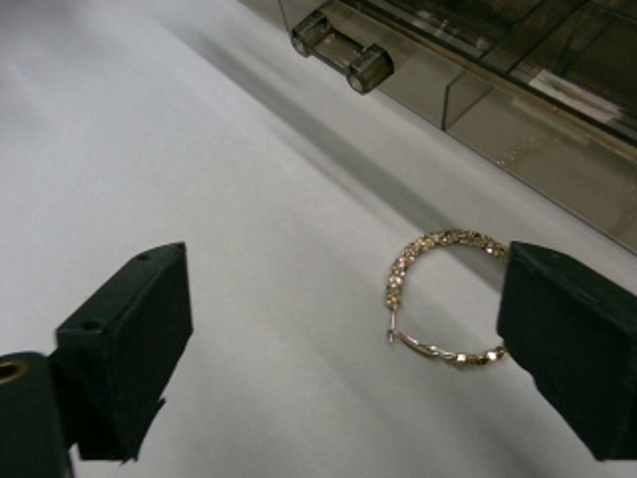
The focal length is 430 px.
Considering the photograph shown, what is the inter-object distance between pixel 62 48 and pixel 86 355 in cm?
23.5

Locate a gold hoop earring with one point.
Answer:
(438,299)

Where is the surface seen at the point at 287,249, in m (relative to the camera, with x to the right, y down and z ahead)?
(-0.011, 0.004, 0.153)

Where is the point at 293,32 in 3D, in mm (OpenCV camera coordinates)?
(-8, -64, 133)

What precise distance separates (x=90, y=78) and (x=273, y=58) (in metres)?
0.10

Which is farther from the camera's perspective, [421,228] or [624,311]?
[421,228]

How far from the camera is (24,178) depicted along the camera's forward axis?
0.620ft

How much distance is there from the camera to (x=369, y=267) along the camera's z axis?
0.478 ft

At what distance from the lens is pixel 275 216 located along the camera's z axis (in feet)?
0.53

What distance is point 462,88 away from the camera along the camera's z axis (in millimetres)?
106

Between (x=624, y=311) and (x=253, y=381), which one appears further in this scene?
(x=253, y=381)

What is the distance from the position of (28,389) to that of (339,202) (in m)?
0.12

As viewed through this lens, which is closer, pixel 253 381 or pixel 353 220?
pixel 253 381

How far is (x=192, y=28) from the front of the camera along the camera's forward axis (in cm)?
22.3

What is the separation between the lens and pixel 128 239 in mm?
165

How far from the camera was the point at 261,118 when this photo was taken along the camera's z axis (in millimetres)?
185

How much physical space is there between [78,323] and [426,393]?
0.318ft

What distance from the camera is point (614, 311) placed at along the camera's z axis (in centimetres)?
6.6
